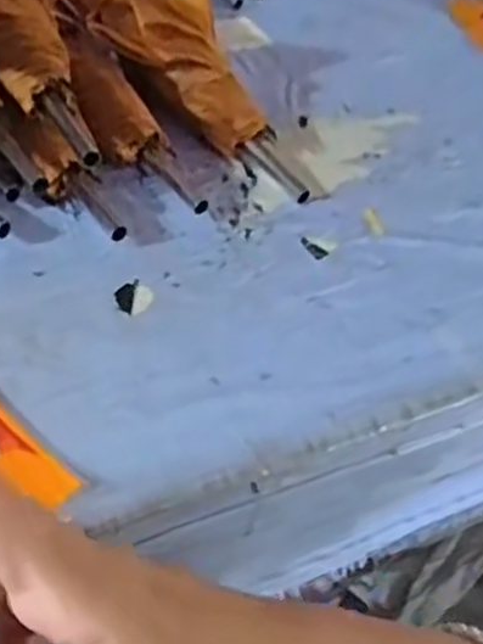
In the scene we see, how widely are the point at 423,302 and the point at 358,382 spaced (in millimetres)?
77

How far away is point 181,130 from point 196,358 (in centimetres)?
18.5

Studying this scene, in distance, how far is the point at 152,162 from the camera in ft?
1.498

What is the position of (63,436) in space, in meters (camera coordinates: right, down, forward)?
(-0.075, 0.048, 0.320)

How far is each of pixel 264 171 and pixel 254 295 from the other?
0.105m

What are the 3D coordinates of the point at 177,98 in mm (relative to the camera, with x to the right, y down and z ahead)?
(-40, -131, 489)

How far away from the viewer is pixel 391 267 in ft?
1.427

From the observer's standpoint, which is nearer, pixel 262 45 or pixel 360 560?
pixel 360 560

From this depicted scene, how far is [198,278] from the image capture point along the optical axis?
0.408 metres

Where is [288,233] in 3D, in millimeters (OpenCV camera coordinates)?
(25, -46, 443)

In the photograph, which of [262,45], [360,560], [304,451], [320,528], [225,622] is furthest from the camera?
[262,45]

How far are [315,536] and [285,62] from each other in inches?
13.22

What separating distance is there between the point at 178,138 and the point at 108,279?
0.134 meters

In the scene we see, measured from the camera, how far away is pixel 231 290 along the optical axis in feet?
1.321

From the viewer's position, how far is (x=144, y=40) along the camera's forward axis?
48.0cm

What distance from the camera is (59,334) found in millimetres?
366

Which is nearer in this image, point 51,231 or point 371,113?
point 51,231

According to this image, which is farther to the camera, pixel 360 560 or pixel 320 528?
pixel 360 560

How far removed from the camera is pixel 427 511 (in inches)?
17.55

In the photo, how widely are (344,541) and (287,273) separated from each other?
14.6 centimetres

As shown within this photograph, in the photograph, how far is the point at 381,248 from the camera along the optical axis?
445mm

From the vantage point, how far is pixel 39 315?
14.68 inches

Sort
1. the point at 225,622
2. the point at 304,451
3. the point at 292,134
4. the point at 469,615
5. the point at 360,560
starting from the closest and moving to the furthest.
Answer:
the point at 225,622
the point at 304,451
the point at 360,560
the point at 292,134
the point at 469,615
